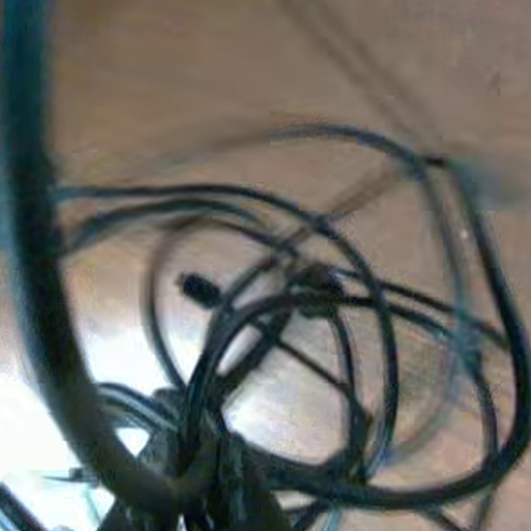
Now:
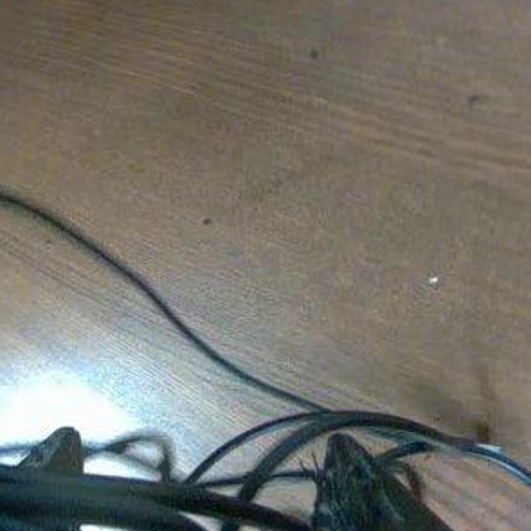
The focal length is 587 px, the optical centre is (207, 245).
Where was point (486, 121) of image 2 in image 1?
[505, 98]
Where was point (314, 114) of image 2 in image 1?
[359, 98]
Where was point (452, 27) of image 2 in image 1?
[475, 19]
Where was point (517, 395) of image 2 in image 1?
out of view
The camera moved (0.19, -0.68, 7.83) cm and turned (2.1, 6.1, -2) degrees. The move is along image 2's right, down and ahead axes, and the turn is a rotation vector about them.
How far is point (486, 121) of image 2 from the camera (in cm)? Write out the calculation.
Match in image 1: (505, 98)
Lens distortion: small
With the camera's turn undone = (505, 98) rotated by (-2.1, -6.1, 2) degrees = (432, 136)
Parallax in x = 432 - 486 = -54 px
Pixels from centre = 432 - 207 = 225 px
Depth = (focal length · move right - pixels from centre · move ahead) / parallax = (587 · 0.19 - 225 · 7.83) / (-54) = (111.53 - 1761.75) / (-54) = -1650.22 / (-54) = 30.6 cm
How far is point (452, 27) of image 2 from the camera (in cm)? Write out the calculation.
Match in image 1: (475, 19)
Lens distortion: small
With the camera's turn undone = (475, 19) rotated by (-2.1, -6.1, 2) degrees = (407, 60)
Parallax in x = 407 - 452 = -45 px
Pixels from centre = 407 - 207 = 200 px
Depth = (focal length · move right - pixels from centre · move ahead) / parallax = (587 · 0.19 - 200 · 7.83) / (-45) = (111.53 - 1566) / (-45) = -1454.47 / (-45) = 32.3 cm
